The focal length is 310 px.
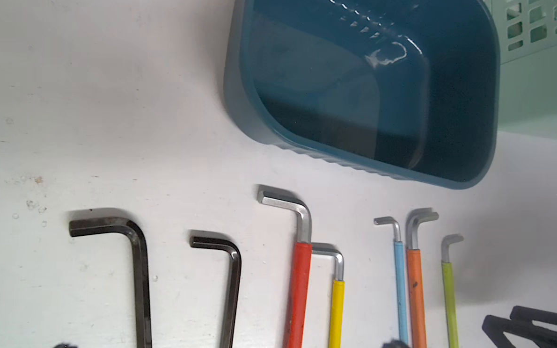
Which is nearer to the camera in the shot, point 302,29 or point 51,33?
point 51,33

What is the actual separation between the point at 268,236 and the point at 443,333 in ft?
0.759

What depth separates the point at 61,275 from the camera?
0.601ft

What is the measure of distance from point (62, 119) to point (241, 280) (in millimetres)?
169

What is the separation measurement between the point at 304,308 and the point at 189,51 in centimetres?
21.1

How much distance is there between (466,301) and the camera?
37.9 cm

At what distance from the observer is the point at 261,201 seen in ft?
0.824

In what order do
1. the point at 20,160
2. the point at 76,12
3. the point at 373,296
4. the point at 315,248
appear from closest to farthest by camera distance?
the point at 20,160, the point at 76,12, the point at 315,248, the point at 373,296

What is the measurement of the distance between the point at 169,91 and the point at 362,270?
227 millimetres

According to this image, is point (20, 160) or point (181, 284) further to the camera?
point (181, 284)

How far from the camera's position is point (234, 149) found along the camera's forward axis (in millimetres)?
250

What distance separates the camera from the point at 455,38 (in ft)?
1.078

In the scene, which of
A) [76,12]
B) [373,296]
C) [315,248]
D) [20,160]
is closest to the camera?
[20,160]

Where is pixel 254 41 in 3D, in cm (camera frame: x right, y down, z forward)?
(-2.1, -10.2, 26.1)

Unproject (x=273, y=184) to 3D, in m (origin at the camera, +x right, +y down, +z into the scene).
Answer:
(-0.006, 0.008, 0.266)

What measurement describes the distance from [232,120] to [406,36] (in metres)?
0.206

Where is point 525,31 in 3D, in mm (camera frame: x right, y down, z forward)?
(272, -150, 403)

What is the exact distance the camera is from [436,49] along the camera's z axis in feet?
1.129

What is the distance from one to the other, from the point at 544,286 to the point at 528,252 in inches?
2.10

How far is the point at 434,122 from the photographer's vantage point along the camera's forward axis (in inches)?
13.87

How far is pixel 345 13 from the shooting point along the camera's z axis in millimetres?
307

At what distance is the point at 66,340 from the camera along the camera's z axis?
0.599 ft

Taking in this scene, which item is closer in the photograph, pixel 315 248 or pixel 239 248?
pixel 239 248
